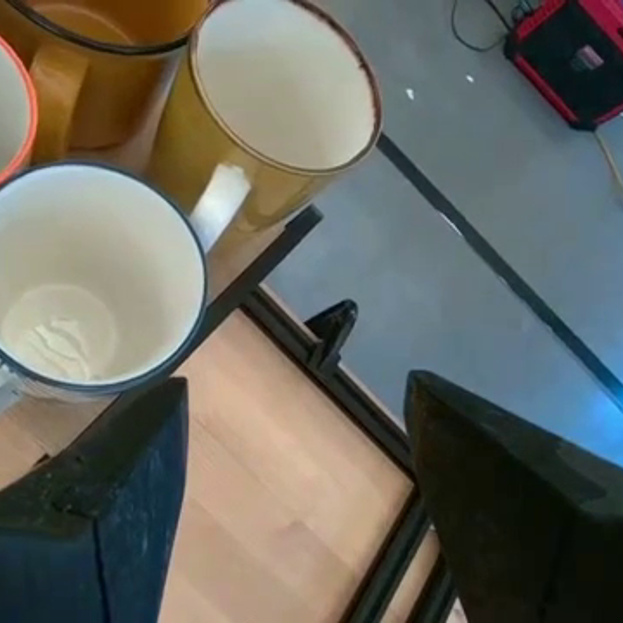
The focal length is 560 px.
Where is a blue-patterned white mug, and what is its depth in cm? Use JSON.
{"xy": [87, 284], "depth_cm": 25.1}
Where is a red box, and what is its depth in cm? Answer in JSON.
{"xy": [590, 51], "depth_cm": 205.9}
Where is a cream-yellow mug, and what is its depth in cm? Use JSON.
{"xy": [279, 87], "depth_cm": 24.5}
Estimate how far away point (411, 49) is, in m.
2.045
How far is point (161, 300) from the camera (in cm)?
22.5
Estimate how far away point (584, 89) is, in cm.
216.9
